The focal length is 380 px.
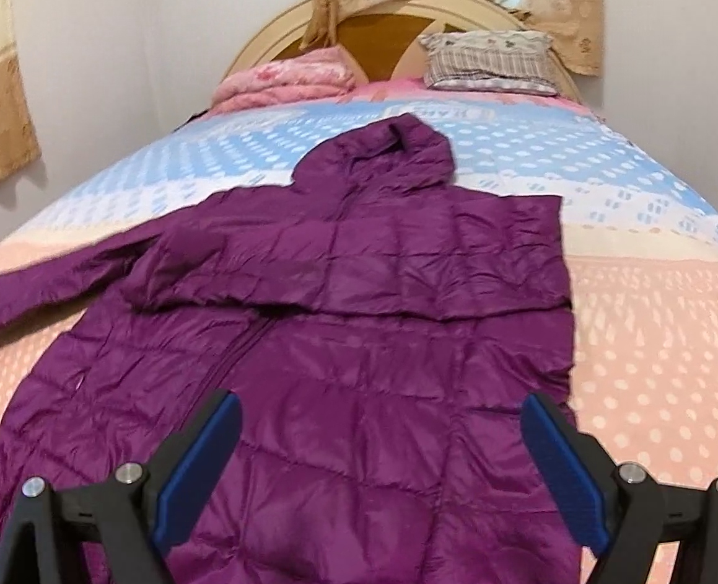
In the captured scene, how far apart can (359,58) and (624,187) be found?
1545mm

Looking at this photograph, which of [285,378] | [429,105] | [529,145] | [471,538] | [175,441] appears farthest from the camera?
[429,105]

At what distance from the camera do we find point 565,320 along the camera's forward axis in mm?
228

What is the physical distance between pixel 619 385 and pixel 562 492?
0.185m

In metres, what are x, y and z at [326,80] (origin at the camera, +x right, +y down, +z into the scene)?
(-0.138, -0.835, 1.335)

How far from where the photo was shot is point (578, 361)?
0.761ft

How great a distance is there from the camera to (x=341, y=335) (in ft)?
0.827

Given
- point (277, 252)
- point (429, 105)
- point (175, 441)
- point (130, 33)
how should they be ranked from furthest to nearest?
point (130, 33)
point (429, 105)
point (277, 252)
point (175, 441)

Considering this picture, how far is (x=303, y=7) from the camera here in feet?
4.881

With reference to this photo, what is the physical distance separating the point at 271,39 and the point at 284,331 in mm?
1950

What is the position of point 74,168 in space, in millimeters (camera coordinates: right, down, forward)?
(-1529, -649, 1532)

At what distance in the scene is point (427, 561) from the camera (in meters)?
0.133

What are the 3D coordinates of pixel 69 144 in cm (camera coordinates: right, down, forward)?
(-153.4, -76.4, 145.6)

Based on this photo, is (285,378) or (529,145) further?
(529,145)

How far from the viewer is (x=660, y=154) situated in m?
1.426

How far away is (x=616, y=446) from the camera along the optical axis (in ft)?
0.578

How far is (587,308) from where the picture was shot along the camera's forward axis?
27.5 centimetres

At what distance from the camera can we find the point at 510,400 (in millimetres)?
192

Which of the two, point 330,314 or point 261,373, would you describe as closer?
point 261,373

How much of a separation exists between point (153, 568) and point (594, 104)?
2072mm

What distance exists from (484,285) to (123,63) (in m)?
2.464

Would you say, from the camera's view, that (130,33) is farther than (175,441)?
Yes

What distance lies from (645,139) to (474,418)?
2.058 m
